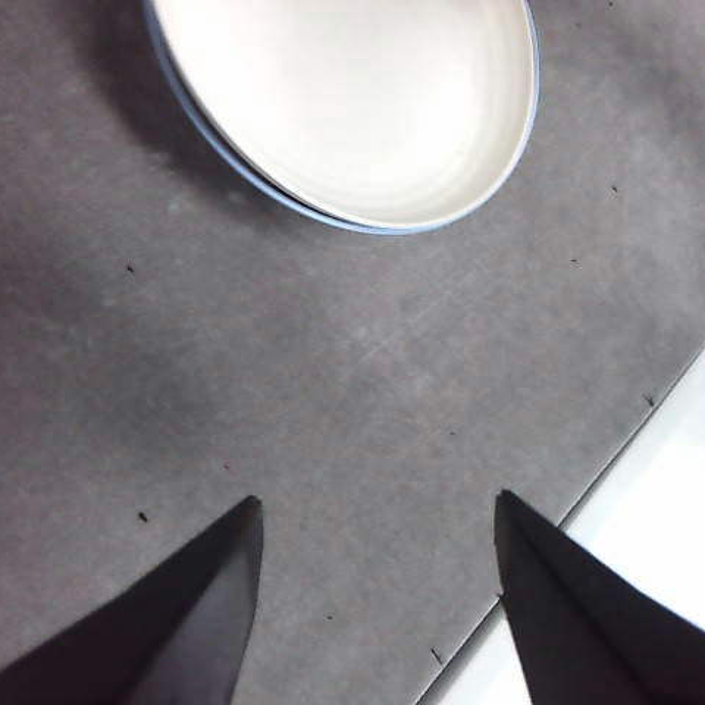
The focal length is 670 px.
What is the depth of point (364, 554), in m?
0.338
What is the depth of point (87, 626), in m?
0.079
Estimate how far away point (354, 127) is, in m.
0.372
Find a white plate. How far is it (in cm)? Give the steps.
Pixel: (341, 105)
Endpoints: (190, 117), (533, 117)
Size in pixels = 533 - 190 = 343 px
Actual size ≈ 18.6 cm
Depth = focal length * actual size / size in pixels = 670 * 18.6 / 343 = 36.3 cm
